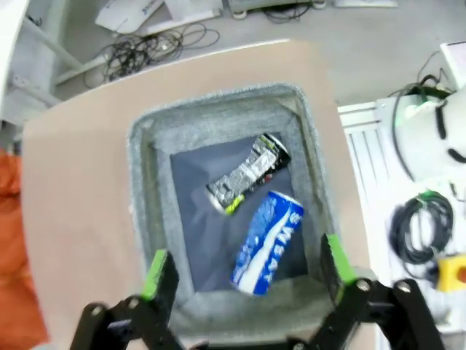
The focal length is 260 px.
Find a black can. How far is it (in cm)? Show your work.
Pixel: (243, 176)
Edge pixels: (211, 204), (281, 142)
Size in pixels = sqrt((281 - 211)**2 + (204 - 142)**2) = 94 px
Actual size ~ 11.2 cm
Distance = focal length * actual size / size in pixels = 260 * 11.2 / 94 = 31.0 cm
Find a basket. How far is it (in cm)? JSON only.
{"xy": [219, 103], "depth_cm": 32.6}
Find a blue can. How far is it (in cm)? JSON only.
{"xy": [268, 240], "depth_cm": 30.4}
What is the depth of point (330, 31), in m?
1.277
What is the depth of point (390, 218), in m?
0.459
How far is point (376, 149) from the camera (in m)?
0.479
